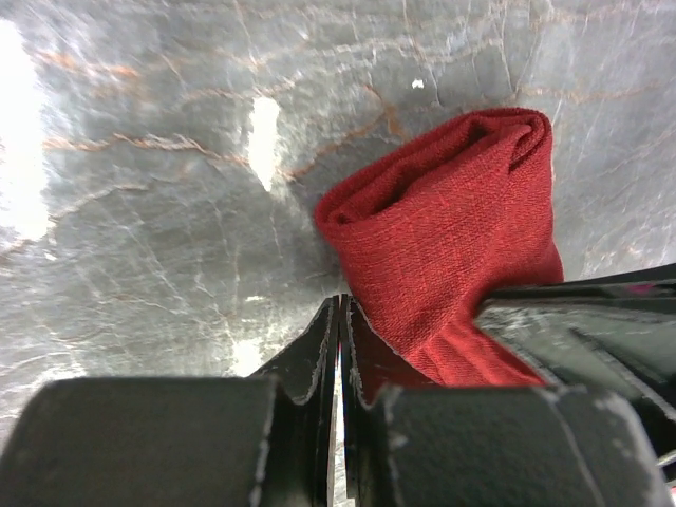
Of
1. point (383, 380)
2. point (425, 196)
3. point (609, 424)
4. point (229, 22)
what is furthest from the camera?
point (425, 196)

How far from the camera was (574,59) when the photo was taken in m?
0.154

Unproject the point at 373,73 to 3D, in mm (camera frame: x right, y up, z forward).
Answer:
(9, 55, 124)

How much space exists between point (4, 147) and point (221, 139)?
49 millimetres

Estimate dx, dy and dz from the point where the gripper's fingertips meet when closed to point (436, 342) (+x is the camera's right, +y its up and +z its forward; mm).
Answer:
(40, -18, 23)

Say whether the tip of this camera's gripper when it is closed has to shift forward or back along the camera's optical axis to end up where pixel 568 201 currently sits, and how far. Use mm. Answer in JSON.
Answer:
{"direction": "forward", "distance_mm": 43}

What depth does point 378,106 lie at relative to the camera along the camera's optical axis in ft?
0.425

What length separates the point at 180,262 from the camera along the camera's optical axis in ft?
0.415

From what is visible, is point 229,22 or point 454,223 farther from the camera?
point 454,223

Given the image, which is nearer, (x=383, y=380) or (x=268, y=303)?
(x=383, y=380)

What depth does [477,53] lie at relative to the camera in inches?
5.34

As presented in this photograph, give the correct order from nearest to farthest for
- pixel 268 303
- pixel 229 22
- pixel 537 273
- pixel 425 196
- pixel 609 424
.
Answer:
pixel 609 424
pixel 229 22
pixel 425 196
pixel 268 303
pixel 537 273

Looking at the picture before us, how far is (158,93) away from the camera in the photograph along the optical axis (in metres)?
0.103

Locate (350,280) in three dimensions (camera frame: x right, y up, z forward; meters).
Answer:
(0.002, -0.008, 0.135)

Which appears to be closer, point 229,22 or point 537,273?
point 229,22

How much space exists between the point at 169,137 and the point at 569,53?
0.144 metres

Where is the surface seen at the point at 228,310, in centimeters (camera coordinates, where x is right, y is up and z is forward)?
(-4.0, -1.9, 14.2)

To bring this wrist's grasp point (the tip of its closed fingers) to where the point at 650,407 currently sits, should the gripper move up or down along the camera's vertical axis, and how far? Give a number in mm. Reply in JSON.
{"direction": "down", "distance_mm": 38}

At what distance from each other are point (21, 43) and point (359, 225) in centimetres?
8.8

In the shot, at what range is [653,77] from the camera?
177 millimetres

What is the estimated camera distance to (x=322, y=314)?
0.421 feet

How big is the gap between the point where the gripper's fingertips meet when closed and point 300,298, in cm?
1.5

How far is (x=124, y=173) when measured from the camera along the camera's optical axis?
0.356ft

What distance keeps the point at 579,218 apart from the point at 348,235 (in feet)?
0.461

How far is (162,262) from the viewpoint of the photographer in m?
0.124

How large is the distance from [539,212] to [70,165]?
154mm

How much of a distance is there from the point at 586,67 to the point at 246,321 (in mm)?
161
